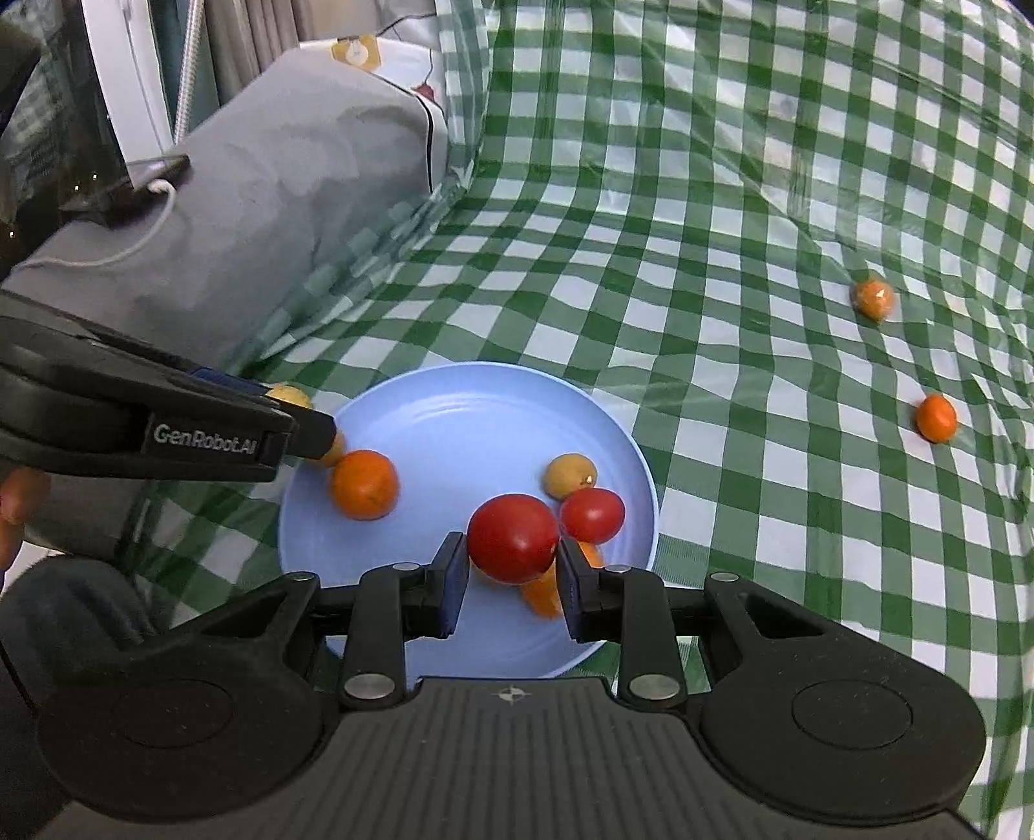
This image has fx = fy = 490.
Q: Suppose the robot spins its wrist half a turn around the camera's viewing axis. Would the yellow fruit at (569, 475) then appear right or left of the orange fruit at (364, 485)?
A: Left.
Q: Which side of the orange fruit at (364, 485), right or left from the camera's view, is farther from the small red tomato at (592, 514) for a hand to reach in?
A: Left.
